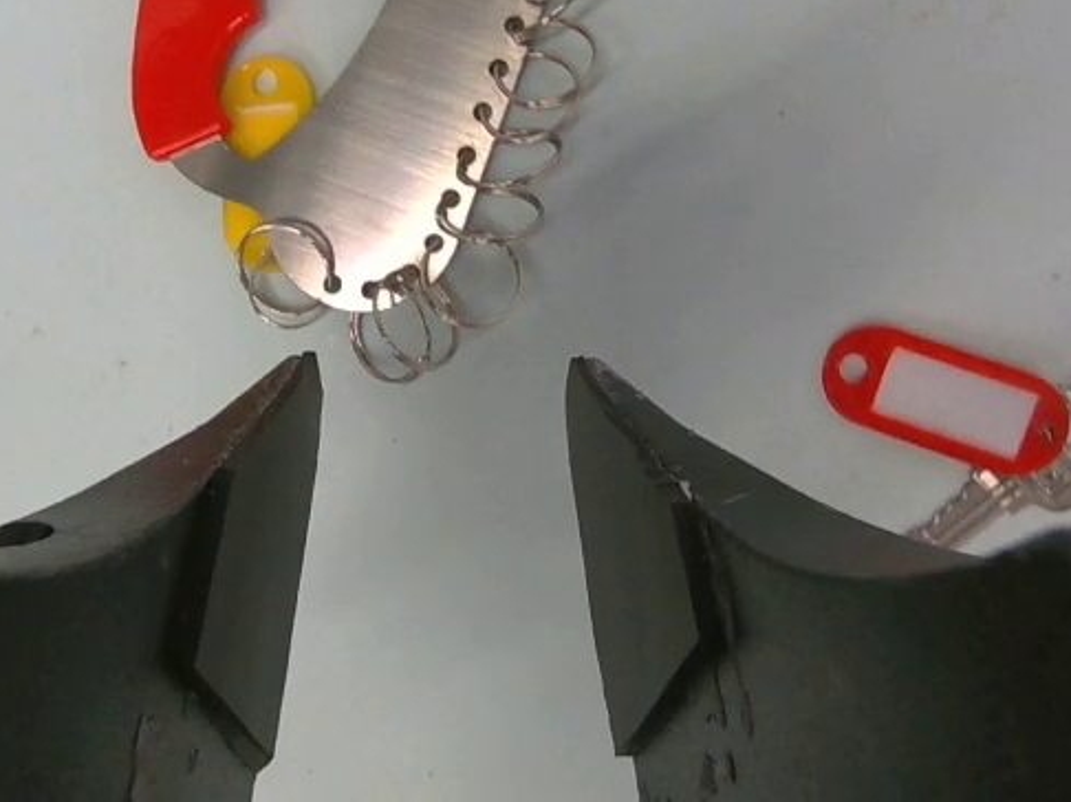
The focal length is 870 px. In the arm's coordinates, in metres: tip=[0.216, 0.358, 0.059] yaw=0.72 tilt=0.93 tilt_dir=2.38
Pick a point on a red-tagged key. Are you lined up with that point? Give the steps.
Red-tagged key: pixel (935, 395)
Where the gripper would land if it went straight down: (467, 363)
Error right in the image ≈ 0.098 m
Error up in the image ≈ -0.006 m
Image right, in the arm's axes = (cos(yaw), sin(yaw)) = (cos(0.72), sin(0.72)) = (0.752, 0.659)
Image up, in the arm's axes = (-sin(yaw), cos(yaw)) = (-0.659, 0.752)
Move = error right · image right + error up · image up = 0.098 · (0.752, 0.659) + (-0.006) · (-0.659, 0.752) = (0.078, 0.060) m
Target = tip + move = (0.216, 0.358) + (0.078, 0.060) = (0.294, 0.418) m
Distance to move = √(0.078² + 0.060²) = 0.098 m
Lined up (within 0.02 m)? 0.098 ≥ 0.02, so no
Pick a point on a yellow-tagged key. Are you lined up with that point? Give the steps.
Yellow-tagged key: pixel (269, 95)
Where the gripper would land if it went straight down: (467, 363)
Error right in the image ≈ -0.044 m
Error up in the image ≈ 0.060 m
Image right, in the arm's axes = (cos(yaw), sin(yaw)) = (cos(0.72), sin(0.72)) = (0.752, 0.659)
Image up, in the arm's axes = (-sin(yaw), cos(yaw)) = (-0.659, 0.752)
Move = error right · image right + error up · image up = -0.044 · (0.752, 0.659) + 0.060 · (-0.659, 0.752) = (-0.073, 0.016) m
Target = tip + move = (0.216, 0.358) + (-0.073, 0.016) = (0.143, 0.374) m
Distance to move = √((-0.073)² + 0.016²) = 0.075 m
Lined up (within 0.02 m)? 0.075 ≥ 0.02, so no
